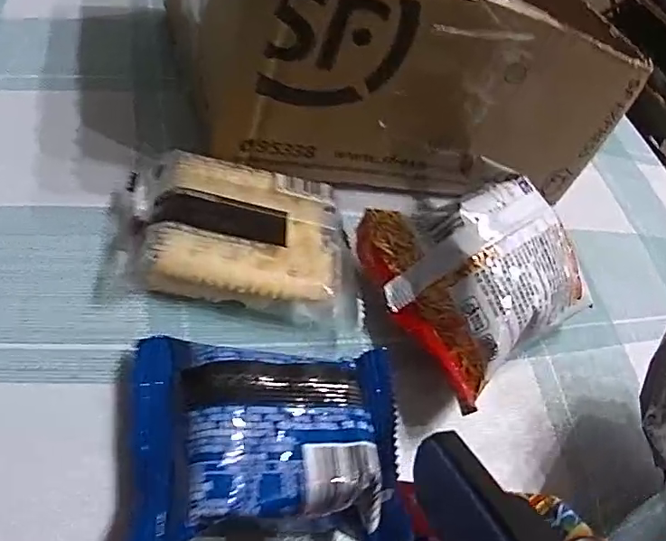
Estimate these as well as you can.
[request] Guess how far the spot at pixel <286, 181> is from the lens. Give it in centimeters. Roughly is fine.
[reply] ~25 centimeters.
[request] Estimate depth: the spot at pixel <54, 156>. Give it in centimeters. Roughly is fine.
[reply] ~23 centimeters.
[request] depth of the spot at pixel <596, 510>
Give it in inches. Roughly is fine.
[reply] ~9 inches.
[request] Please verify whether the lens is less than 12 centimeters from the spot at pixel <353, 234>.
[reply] No.
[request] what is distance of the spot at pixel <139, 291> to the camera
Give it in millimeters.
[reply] ~206 millimeters.
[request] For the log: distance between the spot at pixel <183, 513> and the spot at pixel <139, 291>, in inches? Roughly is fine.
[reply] ~4 inches.
